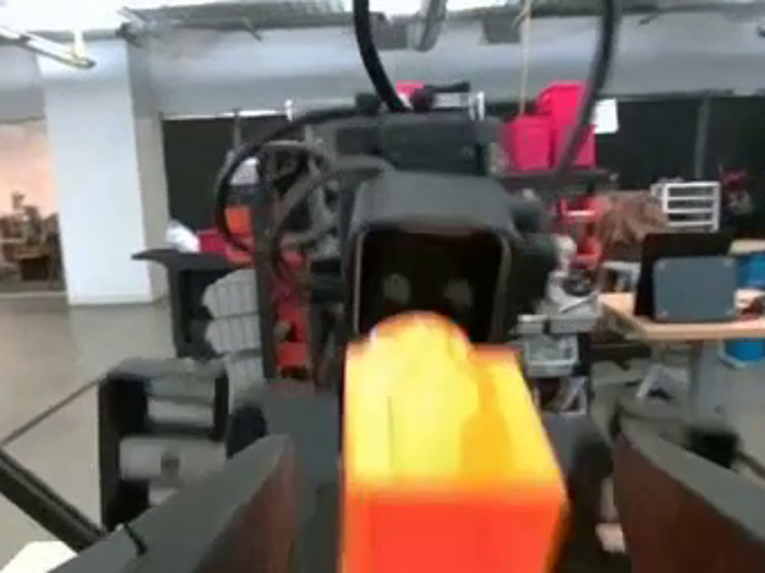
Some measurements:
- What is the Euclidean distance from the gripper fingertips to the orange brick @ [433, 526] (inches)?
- roughly 0.4 in
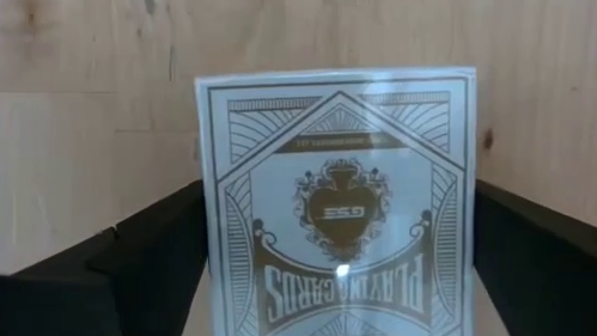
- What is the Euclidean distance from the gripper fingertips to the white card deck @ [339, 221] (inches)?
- roughly 0.7 in
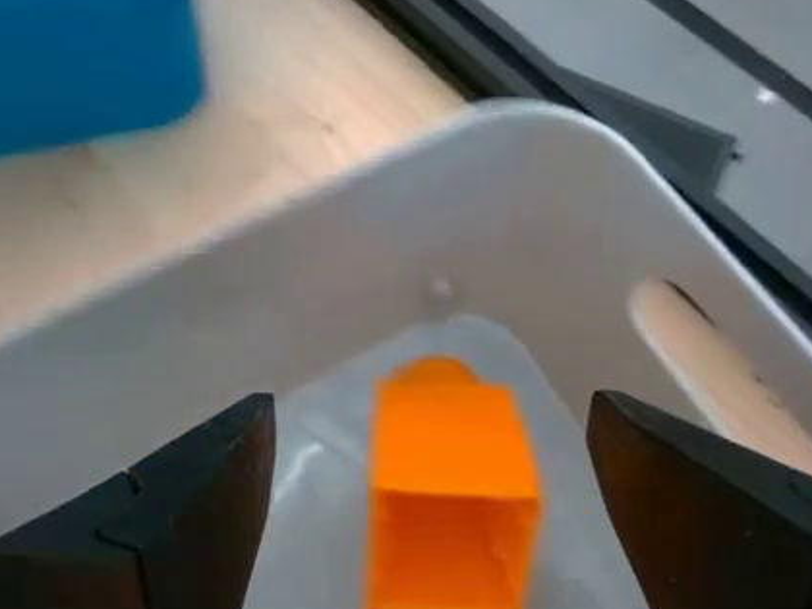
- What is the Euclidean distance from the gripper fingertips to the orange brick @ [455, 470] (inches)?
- roughly 0.5 in
